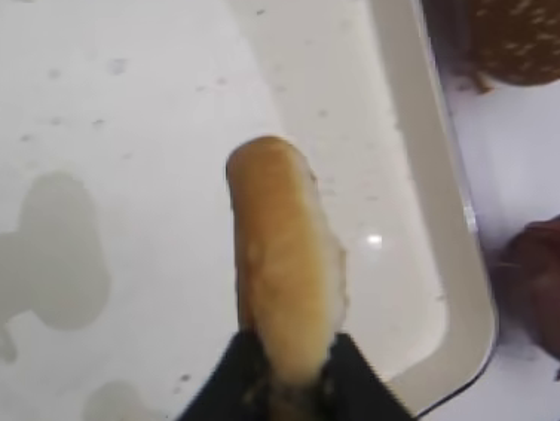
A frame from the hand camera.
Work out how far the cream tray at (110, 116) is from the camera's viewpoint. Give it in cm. 27.9cm.
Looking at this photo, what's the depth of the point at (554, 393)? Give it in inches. 15.2in.
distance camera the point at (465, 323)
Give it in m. 0.345m.
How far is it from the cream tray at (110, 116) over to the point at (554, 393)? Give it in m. 0.270m.
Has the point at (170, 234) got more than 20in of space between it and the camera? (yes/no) No.
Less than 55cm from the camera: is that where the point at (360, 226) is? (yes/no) Yes.
